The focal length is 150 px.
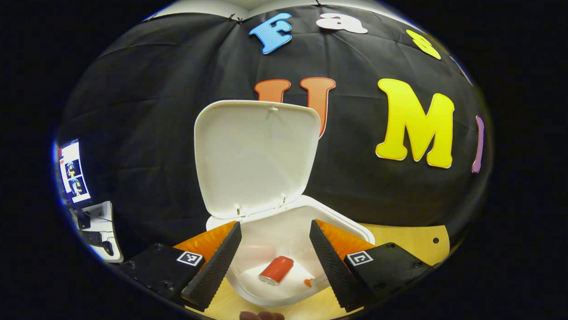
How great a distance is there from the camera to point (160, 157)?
0.497 meters

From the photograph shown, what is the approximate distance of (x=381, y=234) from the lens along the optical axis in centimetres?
41.4

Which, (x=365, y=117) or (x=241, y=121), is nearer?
(x=241, y=121)

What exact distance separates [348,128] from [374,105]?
12.6 centimetres

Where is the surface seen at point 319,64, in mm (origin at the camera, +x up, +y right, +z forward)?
(381, 127, 404)

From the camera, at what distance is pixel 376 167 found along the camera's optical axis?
403 mm

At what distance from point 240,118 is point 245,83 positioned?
504mm

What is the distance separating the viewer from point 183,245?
0.238 feet

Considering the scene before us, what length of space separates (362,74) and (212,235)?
22.31 inches

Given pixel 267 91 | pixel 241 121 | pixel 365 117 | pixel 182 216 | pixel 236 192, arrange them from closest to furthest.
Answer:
pixel 241 121 < pixel 236 192 < pixel 365 117 < pixel 267 91 < pixel 182 216

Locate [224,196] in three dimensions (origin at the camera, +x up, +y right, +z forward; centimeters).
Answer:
(-5.7, -8.0, 18.1)

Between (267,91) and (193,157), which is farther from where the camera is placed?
(193,157)

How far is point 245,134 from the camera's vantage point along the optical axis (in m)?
0.160

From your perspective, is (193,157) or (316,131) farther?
(193,157)

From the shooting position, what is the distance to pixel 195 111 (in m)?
0.571

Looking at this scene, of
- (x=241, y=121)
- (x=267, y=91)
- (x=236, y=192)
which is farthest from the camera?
(x=267, y=91)

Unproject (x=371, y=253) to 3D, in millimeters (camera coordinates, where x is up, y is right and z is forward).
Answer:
(-66, 56, 61)

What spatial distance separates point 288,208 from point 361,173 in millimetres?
307

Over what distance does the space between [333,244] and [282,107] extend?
17.2 cm

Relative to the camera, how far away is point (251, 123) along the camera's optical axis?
0.516 ft

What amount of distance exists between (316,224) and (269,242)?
188mm

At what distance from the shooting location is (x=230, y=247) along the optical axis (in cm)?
10.0

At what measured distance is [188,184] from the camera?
0.621 meters
